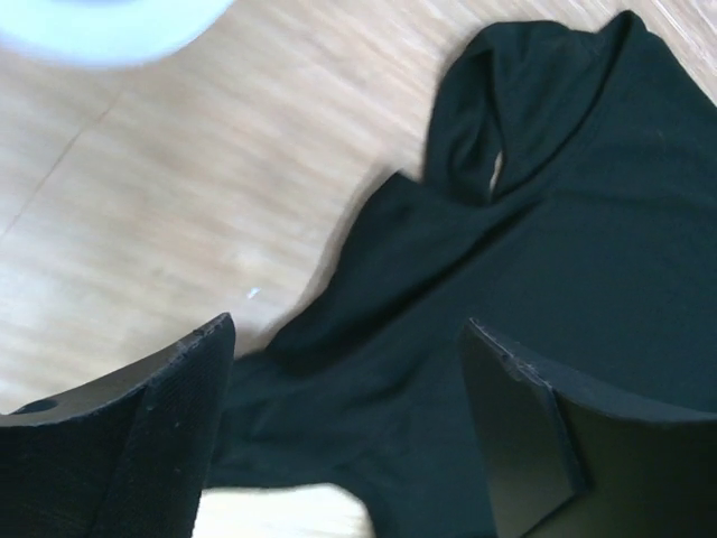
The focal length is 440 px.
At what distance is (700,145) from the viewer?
33.9cm

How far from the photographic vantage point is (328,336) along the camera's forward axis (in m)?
0.24

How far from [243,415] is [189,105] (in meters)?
0.16

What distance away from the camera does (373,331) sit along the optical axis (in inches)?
9.89

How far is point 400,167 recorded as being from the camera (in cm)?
24.9

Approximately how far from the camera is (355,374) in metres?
0.25

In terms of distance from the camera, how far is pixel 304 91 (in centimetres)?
22.3

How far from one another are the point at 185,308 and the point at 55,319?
2.19 inches

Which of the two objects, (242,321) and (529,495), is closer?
(529,495)

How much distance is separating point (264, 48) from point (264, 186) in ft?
0.22

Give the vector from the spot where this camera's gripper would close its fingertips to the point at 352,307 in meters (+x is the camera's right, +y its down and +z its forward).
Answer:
(-0.001, 0.002, 0.097)

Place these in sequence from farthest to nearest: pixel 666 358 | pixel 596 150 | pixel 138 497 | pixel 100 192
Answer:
pixel 666 358
pixel 596 150
pixel 100 192
pixel 138 497

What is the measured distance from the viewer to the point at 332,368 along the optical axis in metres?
0.24

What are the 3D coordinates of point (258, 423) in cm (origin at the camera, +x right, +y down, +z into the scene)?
(-5.5, 8.2, 23.8)

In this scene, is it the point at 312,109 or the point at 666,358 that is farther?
the point at 666,358

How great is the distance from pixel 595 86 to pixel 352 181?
0.603 ft

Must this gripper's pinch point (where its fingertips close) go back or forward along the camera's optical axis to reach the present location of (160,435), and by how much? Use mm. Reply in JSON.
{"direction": "back", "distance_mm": 60}

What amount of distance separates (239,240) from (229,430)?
10.0cm

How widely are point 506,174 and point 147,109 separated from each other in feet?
0.67

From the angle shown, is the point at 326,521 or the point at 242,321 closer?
the point at 242,321

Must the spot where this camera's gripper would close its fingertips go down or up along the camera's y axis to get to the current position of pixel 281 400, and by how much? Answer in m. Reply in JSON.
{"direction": "down", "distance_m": 0.053}

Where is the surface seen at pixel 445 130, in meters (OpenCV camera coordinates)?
(0.049, -0.081, 0.253)

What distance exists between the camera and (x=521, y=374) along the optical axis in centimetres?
9.5

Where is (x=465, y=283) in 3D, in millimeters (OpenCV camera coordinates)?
(65, 7, 270)

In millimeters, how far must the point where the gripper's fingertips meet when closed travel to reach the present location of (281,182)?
106

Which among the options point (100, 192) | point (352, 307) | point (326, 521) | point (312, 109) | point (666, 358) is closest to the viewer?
point (100, 192)

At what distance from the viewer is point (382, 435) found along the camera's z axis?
0.889ft
